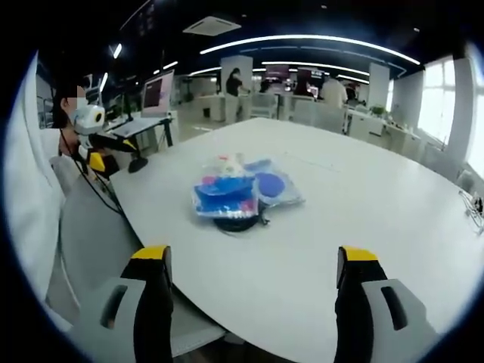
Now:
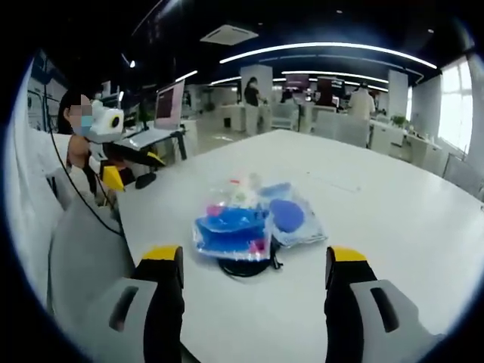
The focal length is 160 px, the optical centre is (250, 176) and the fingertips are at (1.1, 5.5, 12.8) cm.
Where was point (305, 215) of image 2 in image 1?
[285, 184]
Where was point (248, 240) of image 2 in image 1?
[239, 201]
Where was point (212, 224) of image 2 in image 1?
[208, 190]
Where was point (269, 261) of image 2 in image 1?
[258, 217]
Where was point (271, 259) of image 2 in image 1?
[259, 216]
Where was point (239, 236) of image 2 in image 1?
[231, 198]
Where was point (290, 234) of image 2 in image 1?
[273, 198]
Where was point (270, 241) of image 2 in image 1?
[257, 202]
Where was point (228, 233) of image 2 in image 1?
[223, 195]
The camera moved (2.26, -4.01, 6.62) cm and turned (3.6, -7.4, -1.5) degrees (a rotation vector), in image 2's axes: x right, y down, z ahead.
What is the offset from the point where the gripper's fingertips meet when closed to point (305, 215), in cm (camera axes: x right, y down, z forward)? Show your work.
Match in image 1: (285, 184)
Lens distortion: too large to triangulate
Estimated depth ≈ 35.1 cm
Right of the camera ≈ 12.9 cm
Down from the camera ≈ 9.1 cm
From the fingertips = (right, down, depth) - fingertips = (12.9, 9.1, 35.1) - (1.1, 5.5, 12.8) = (11.8, 3.6, 22.3) cm
Would the fingertips close on that exact spot? no
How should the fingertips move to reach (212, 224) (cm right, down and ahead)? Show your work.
Match in image 1: (208, 190)
Lens distortion: too large to triangulate
Estimated depth ≈ 28.2 cm
Right of the camera ≈ -7.0 cm
Down from the camera ≈ 8.9 cm
From the fingertips = (right, down, depth) - fingertips = (-7.0, 8.9, 28.2) - (1.1, 5.5, 12.8) = (-8.1, 3.4, 15.4) cm
Would the fingertips close on that exact spot? no
